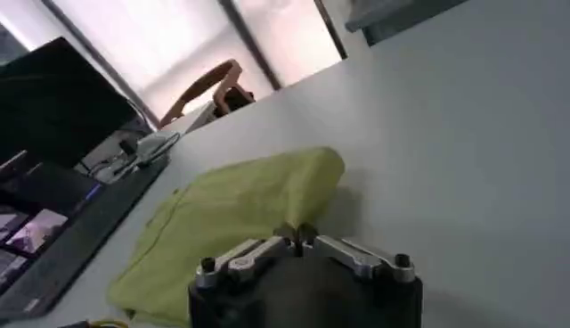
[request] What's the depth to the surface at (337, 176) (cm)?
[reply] 26.0 cm.
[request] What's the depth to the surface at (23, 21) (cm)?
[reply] 221.0 cm.
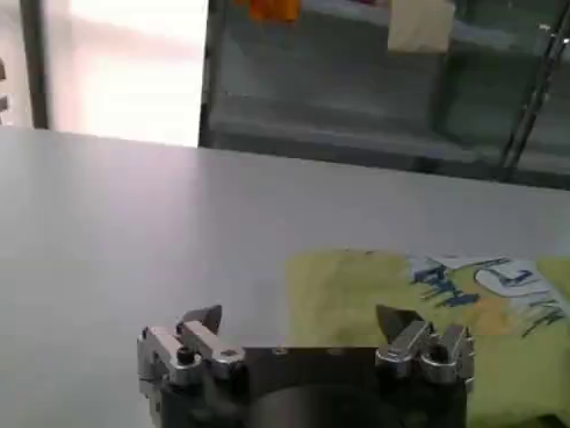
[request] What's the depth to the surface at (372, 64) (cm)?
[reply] 147.8 cm.
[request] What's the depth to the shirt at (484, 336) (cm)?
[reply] 23.7 cm.
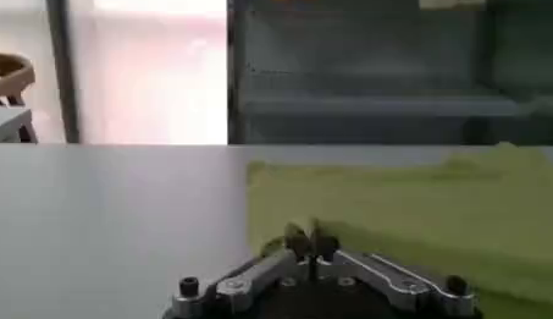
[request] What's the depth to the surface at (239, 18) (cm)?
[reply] 137.8 cm.
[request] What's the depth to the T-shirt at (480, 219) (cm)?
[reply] 41.1 cm.
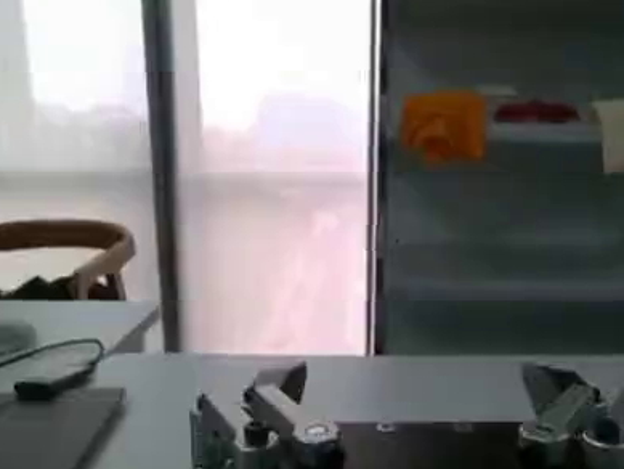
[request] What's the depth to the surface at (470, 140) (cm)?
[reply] 110.6 cm.
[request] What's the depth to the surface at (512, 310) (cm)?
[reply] 151.3 cm.
